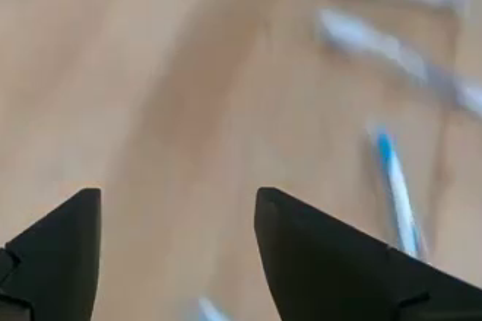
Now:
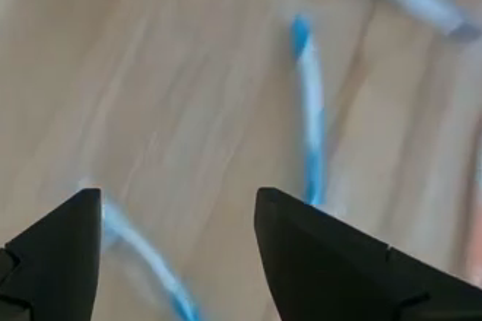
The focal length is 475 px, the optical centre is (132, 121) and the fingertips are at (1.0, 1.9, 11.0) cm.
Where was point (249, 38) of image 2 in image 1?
[336, 156]
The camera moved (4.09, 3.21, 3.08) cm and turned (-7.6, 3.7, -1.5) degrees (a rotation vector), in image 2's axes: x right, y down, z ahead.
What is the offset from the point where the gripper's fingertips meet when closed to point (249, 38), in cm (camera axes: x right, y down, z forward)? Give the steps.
Same point in image 1: (336, 156)
Lens distortion: small
With the camera's turn undone = (336, 156) rotated by (7.6, -3.7, 1.5) degrees = (300, 98)
Shift in y = 98 - 38 = 60 px
Pixels from centre = 98 - 121 = -23 px
Depth = (focal length · move down - pixels from centre · move ahead) / shift = (475 · 3.21 - (-23) · 3.08) / 60 = (1524.75 - (-70.84)) / 60 = 1595.59 / 60 = 26.6 cm
Right of the camera = (x - centre x) · depth / focal length = (249 - 132) · 26.6 / 475 = 6.6 cm
Down from the camera = (y - centre y) · depth / focal length = (38 - 121) · 26.6 / 475 = -4.6 cm
Offset = (right, down, depth) - fingertips = (6.6, -4.6, 26.6) - (1.0, 1.9, 11.0) = (5.6, -6.5, 15.6) cm
Is that point where the fingertips would close? no
